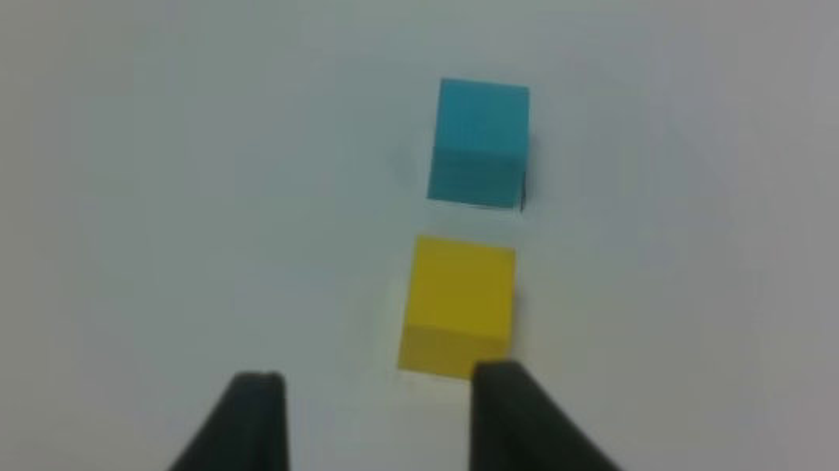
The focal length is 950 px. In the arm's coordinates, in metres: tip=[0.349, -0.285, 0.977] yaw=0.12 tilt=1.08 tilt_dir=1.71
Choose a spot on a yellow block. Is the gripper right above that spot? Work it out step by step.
Yellow block: at (460, 304)
Where the gripper would land: below the picture
Gap right in the picture ≈ 0.039 m
Gap up in the picture ≈ 0.140 m
Picture right, in the arm's axes = (cos(yaw), sin(yaw)) = (cos(0.12), sin(0.12)) = (0.993, 0.120)
Picture up, in the arm's axes = (-sin(yaw), cos(yaw)) = (-0.120, 0.993)
Move = gap right * picture right + gap up * picture up = 0.039 * (0.993, 0.120) + 0.140 * (-0.120, 0.993) = (0.022, 0.144) m
Goal = tip + move = (0.349, -0.285) + (0.022, 0.144) = (0.371, -0.141) m
Length of the move = sqrt(0.022^2 + 0.144^2) = 0.146 m
Lined up (within 0.02 m)? 0.146 >= 0.02, so no
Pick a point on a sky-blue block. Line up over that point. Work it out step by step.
Sky-blue block: at (477, 142)
Where the gripper would land: below the picture
Gap right in the picture ≈ 0.054 m
Gap up in the picture ≈ 0.219 m
Picture right, in the arm's axes = (cos(yaw), sin(yaw)) = (cos(0.12), sin(0.12)) = (0.993, 0.120)
Picture up, in the arm's axes = (-sin(yaw), cos(yaw)) = (-0.120, 0.993)
Move = gap right * picture right + gap up * picture up = 0.054 * (0.993, 0.120) + 0.219 * (-0.120, 0.993) = (0.027, 0.224) m
Goal = tip + move = (0.349, -0.285) + (0.027, 0.224) = (0.376, -0.061) m
Length of the move = sqrt(0.027^2 + 0.224^2) = 0.226 m
Lined up before the move (within 0.02 m)? 0.226 >= 0.02, so no
